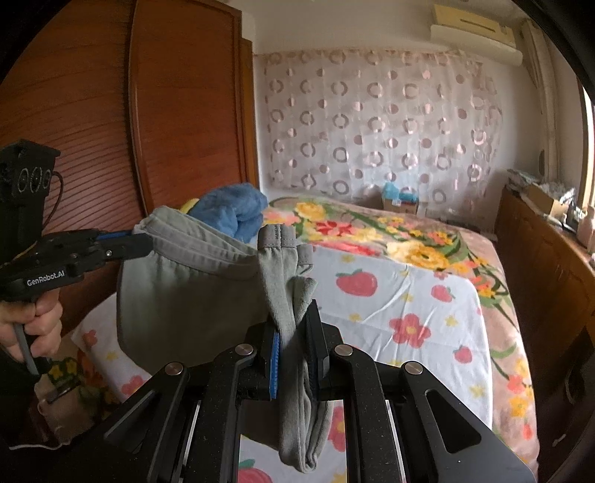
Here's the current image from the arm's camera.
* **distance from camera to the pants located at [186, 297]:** 15.9 cm
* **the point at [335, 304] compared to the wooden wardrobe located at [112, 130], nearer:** the point at [335, 304]
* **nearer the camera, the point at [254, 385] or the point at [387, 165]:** the point at [254, 385]
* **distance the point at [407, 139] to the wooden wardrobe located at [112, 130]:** 202.9 cm
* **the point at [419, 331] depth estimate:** 28.9 cm
